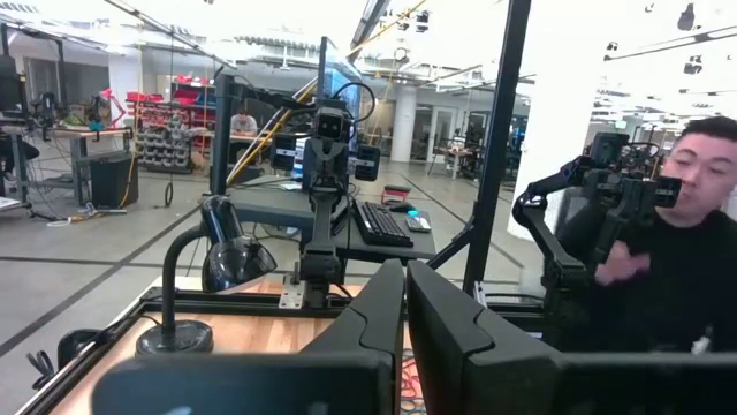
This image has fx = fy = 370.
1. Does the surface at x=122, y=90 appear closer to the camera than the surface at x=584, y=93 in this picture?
Nope.
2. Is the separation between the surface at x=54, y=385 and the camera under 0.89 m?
Yep.
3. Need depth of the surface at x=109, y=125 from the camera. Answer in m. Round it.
About 3.9 m.
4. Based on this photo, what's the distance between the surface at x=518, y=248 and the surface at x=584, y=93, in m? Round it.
Roughly 1.5 m in a straight line.
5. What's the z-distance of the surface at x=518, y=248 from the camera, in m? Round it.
3.5 m.
